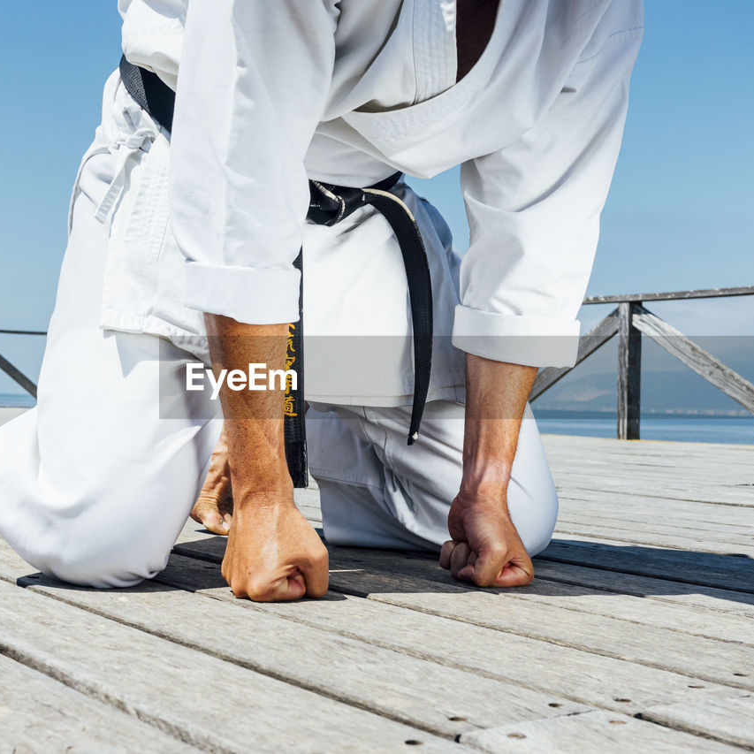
Find the real distance, not the image one, between the white sleeve @ (542, 218) and the rolled sleeve cuff @ (517, 338).

0.12 m

So how far away from us is the rolled sleeve cuff @ (517, 338) in this picture?

1.45 m

Determine whether the white sleeve @ (542, 218) is located at a distance greater than 3 m from the camera. (yes/no)

no

Of the surface at (338, 315) and the surface at (309, 562), which one is farther from the camera?

the surface at (338, 315)

